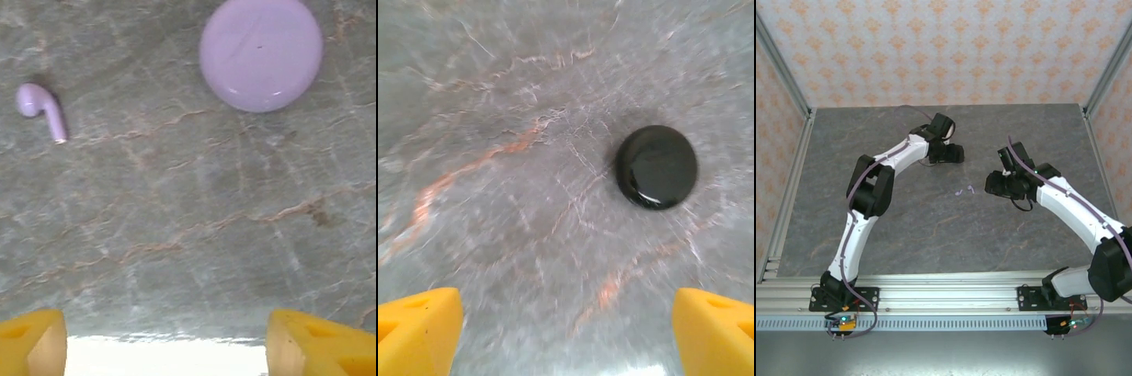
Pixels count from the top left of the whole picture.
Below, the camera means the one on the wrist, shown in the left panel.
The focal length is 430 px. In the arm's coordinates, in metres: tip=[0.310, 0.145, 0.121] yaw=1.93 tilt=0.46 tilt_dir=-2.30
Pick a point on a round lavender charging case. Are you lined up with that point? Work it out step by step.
Round lavender charging case: pixel (262, 50)
Going straight down, the gripper lands at: (218, 232)
Error right in the picture ≈ 0.019 m
Error up in the picture ≈ 0.077 m
Picture right, in the arm's axes = (cos(yaw), sin(yaw)) = (cos(1.93), sin(1.93)) = (-0.352, 0.936)
Picture up, in the arm's axes = (-sin(yaw), cos(yaw)) = (-0.936, -0.352)
Move = error right × picture right + error up × picture up = 0.019 × (-0.352, 0.936) + 0.077 × (-0.936, -0.352) = (-0.079, -0.009) m
New position = tip + move = (0.310, 0.145) + (-0.079, -0.009) = (0.231, 0.136) m
Distance to move = √((-0.079)² + (-0.009)²) = 0.080 m
Lined up (within 0.02 m)? 0.080 ≥ 0.02, so no
